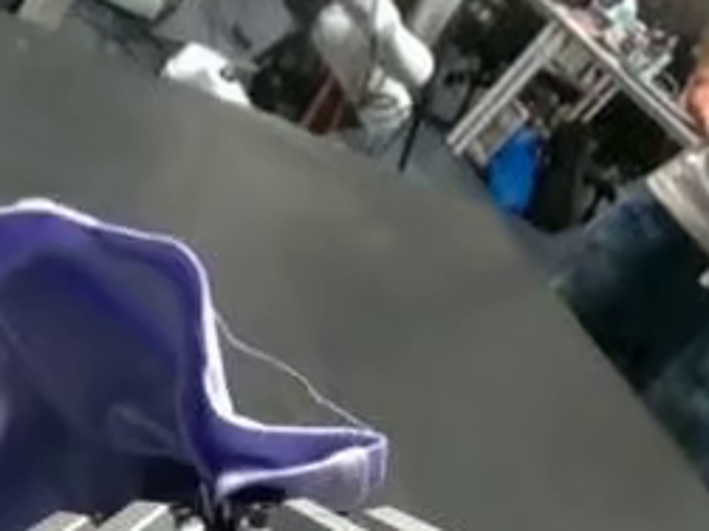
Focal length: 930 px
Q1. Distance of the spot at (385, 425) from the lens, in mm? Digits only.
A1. 503

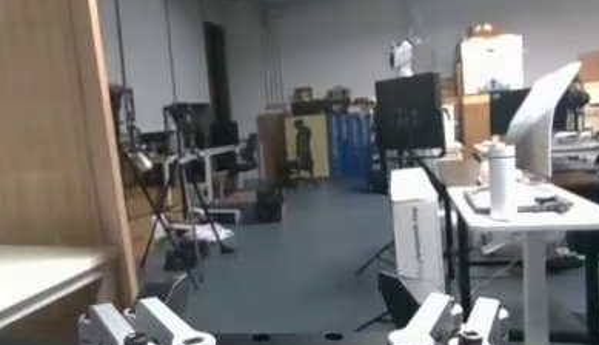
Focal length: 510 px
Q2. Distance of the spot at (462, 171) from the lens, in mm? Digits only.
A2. 2337

